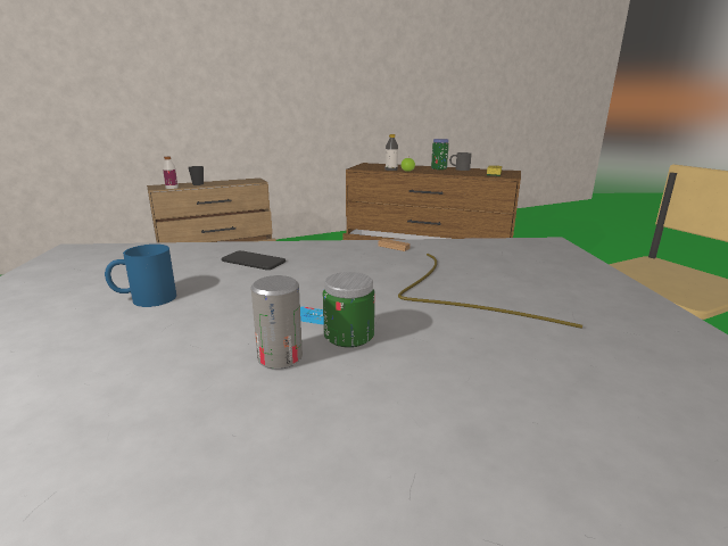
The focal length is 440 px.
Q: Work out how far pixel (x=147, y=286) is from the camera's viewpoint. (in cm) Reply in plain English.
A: 81.1 centimetres or so.
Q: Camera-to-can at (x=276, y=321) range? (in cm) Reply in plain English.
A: It's roughly 60.6 centimetres from the lens.
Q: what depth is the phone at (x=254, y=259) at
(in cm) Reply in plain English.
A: Somewhere near 104.8 centimetres.
